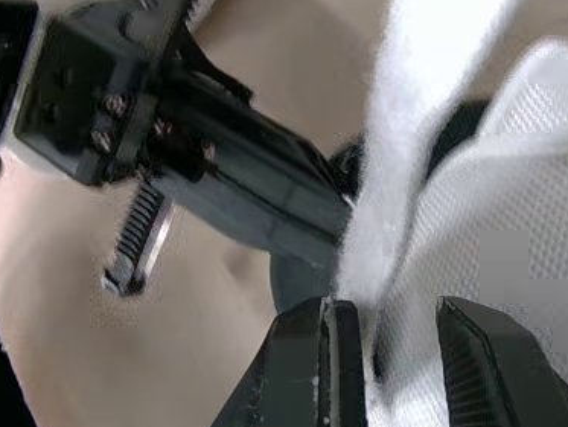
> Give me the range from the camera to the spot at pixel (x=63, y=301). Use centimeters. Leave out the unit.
30.0
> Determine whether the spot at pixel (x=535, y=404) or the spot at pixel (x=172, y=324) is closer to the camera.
spot at pixel (x=535, y=404)
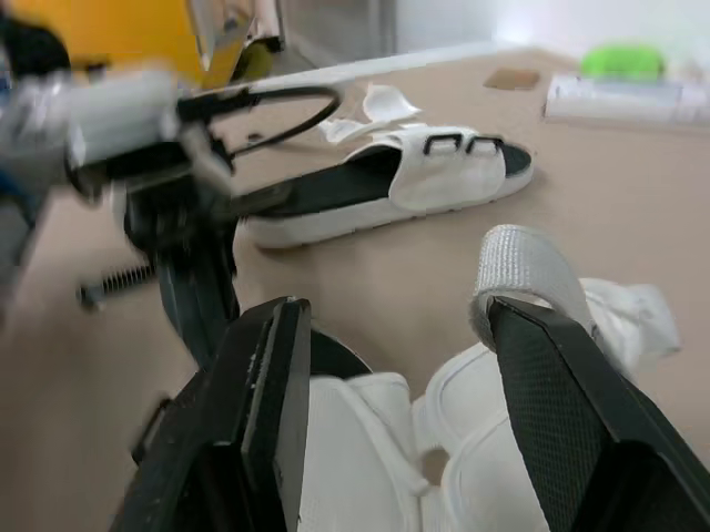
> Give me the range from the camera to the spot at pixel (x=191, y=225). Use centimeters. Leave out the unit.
20.3
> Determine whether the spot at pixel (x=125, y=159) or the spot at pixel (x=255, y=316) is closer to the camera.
spot at pixel (x=255, y=316)
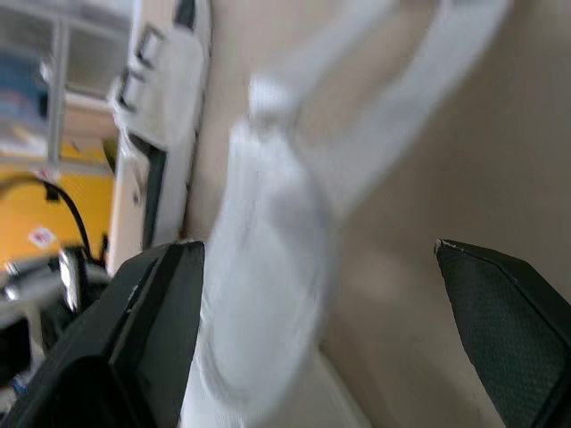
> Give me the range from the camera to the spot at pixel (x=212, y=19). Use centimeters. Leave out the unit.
33.0
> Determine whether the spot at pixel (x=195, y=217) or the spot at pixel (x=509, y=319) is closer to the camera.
spot at pixel (x=509, y=319)
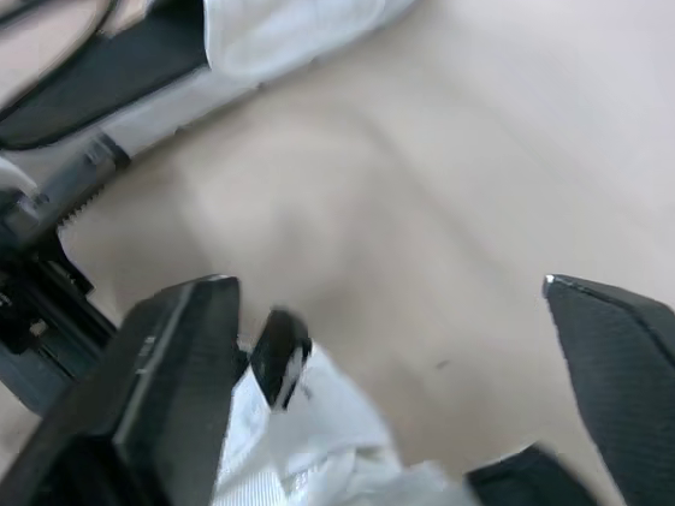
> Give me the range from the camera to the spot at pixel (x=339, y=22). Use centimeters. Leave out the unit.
24.0
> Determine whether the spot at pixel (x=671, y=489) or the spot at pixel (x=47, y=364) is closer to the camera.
spot at pixel (x=671, y=489)
